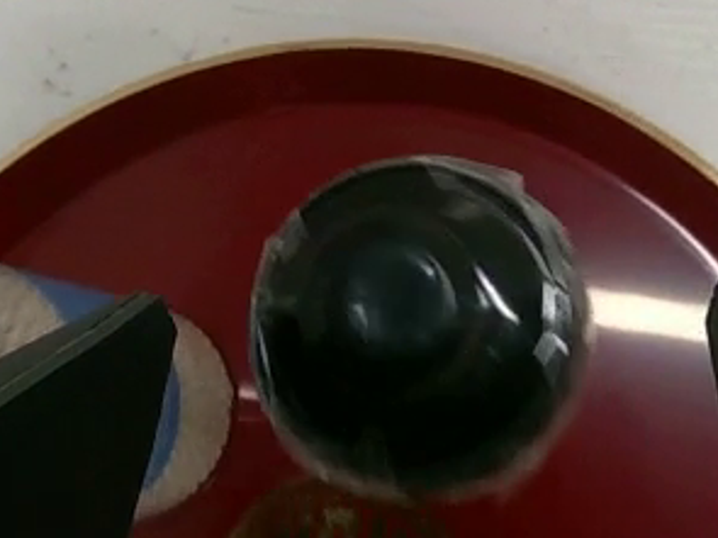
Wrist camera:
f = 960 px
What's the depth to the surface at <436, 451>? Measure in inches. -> 6 inches.
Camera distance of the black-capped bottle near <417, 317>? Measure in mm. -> 143 millimetres.
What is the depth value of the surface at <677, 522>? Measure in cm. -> 25 centimetres.
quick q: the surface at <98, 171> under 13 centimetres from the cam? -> No.
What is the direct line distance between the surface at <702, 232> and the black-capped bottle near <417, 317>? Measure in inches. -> 6 inches.
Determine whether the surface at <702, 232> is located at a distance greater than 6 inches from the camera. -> Yes.
